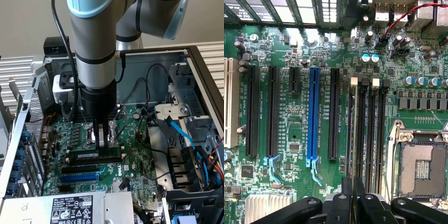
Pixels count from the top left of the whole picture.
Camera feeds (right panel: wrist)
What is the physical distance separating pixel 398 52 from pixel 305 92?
0.339 feet

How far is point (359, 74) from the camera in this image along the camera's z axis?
0.625 ft

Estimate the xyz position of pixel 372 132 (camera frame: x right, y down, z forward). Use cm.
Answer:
(3.8, 2.1, 19.1)

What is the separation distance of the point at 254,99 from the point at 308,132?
0.206ft

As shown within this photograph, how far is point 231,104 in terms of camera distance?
0.175m

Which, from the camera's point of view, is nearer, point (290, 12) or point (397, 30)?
point (290, 12)

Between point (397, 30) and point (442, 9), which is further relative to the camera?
point (397, 30)

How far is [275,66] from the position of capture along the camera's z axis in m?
0.182

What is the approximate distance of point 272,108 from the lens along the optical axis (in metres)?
0.186

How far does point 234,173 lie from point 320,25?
176mm

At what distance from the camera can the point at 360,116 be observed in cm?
19.0

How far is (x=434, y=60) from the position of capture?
0.633 ft

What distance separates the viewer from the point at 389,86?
175mm

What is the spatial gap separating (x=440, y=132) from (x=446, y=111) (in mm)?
23

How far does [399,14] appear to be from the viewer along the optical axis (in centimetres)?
17.8

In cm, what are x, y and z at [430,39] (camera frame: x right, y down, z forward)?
(10.0, -7.6, 19.3)

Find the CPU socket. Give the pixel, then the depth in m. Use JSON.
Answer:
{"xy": [422, 168], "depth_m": 0.191}
